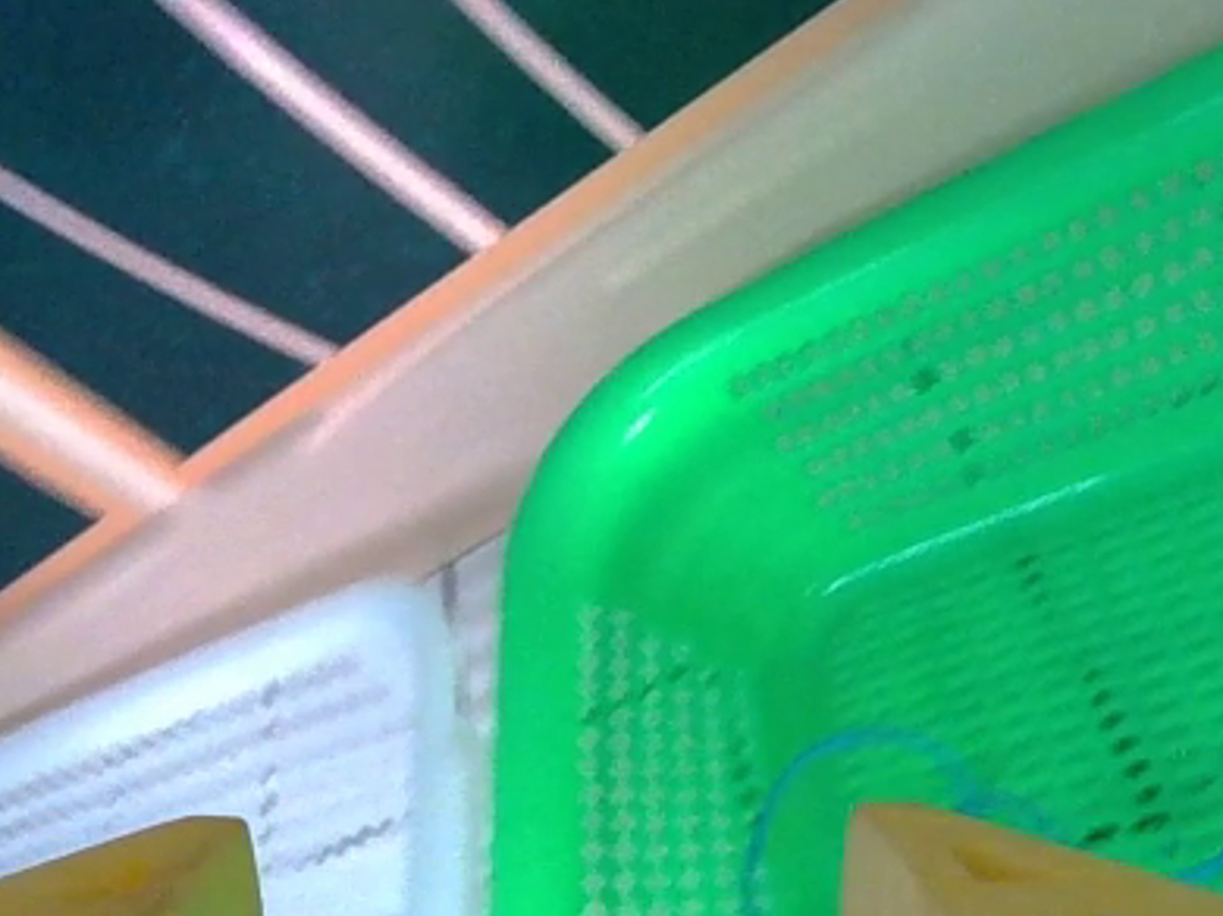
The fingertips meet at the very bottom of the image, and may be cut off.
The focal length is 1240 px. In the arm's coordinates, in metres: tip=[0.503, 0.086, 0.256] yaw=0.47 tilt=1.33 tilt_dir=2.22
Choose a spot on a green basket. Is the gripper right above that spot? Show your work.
Green basket: pixel (597, 503)
Where the gripper would land: below the picture
Error right in the picture ≈ -0.083 m
Error up in the picture ≈ 0.186 m
Picture right, in the arm's axes = (cos(yaw), sin(yaw)) = (cos(0.47), sin(0.47)) = (0.892, 0.453)
Picture up, in the arm's axes = (-sin(yaw), cos(yaw)) = (-0.453, 0.892)
Move = error right × picture right + error up × picture up = -0.083 × (0.892, 0.453) + 0.186 × (-0.453, 0.892) = (-0.158, 0.128) m
Goal = tip + move = (0.503, 0.086) + (-0.158, 0.128) = (0.345, 0.214) m
Length of the move = √((-0.158)² + 0.128²) = 0.203 m
Lined up (within 0.02 m)? 0.203 ≥ 0.02, so no
